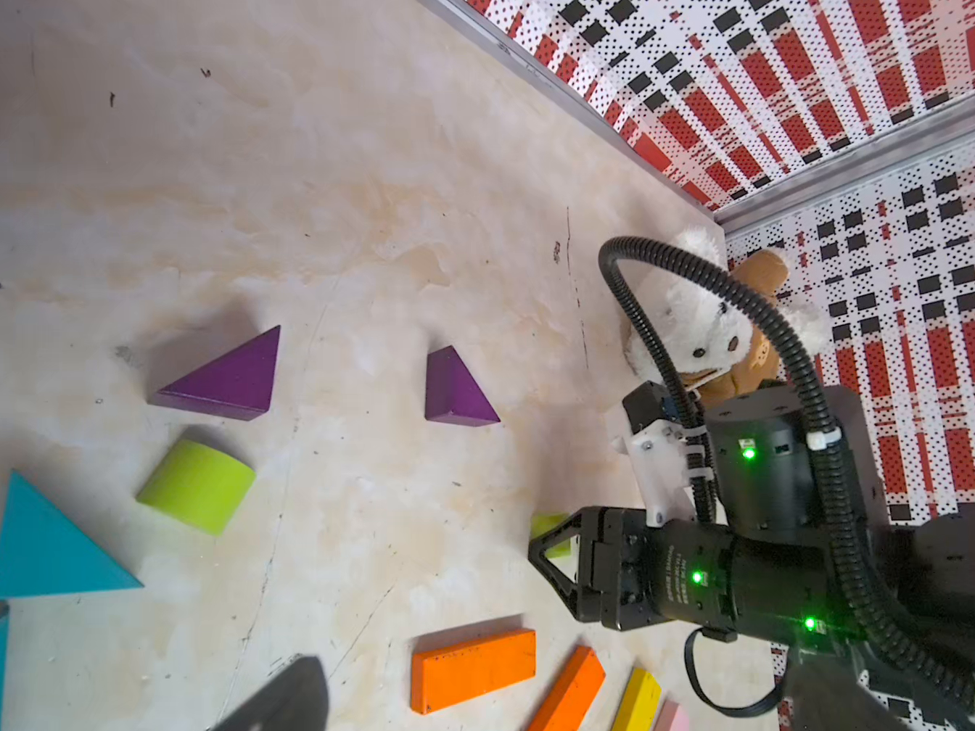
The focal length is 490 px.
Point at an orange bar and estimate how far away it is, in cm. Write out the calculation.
Position in the image: (455, 673)
Edge pixels: (466, 642), (479, 695)
Size in the image = √((479 − 466)² + (695 − 642)²) = 55 px
Real size ≈ 3.2 cm
Depth = focal length × real size ÷ size in the image = 490 × 3.2 ÷ 55 = 28.5 cm
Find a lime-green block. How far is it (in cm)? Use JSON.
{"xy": [199, 482], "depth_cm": 21.7}
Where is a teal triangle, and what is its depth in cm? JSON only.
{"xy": [49, 561], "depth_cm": 17.1}
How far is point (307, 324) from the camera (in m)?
0.28
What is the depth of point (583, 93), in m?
0.54
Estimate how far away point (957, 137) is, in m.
0.59
